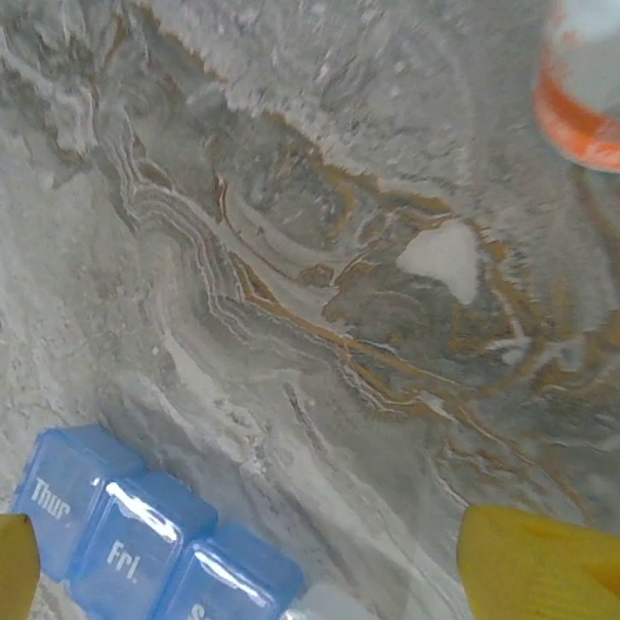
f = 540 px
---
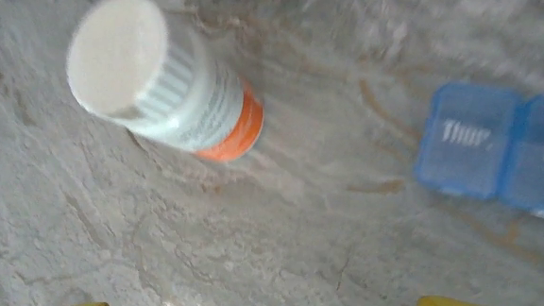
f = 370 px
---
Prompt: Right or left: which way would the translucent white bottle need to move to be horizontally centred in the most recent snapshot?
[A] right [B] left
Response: A

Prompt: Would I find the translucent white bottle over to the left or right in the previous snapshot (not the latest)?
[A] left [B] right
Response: B

